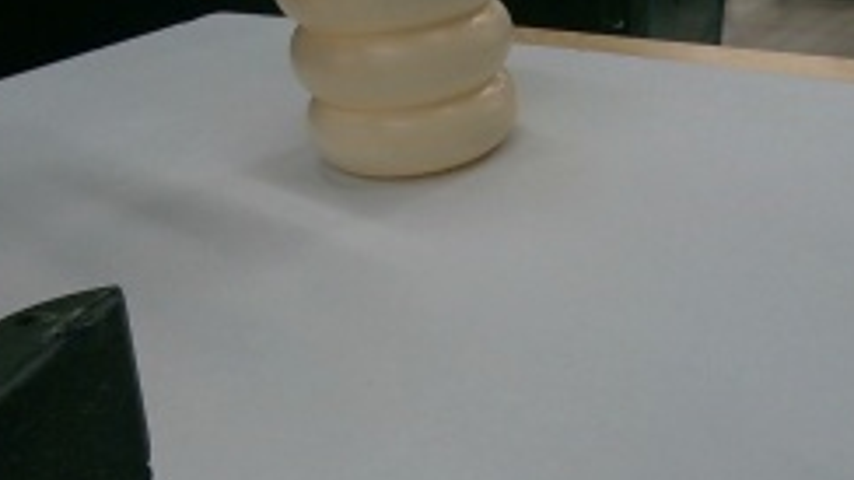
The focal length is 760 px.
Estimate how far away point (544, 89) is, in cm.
43.4
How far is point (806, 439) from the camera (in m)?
0.191
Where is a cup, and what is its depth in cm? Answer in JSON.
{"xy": [400, 50], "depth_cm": 31.6}
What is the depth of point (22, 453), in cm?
6.8
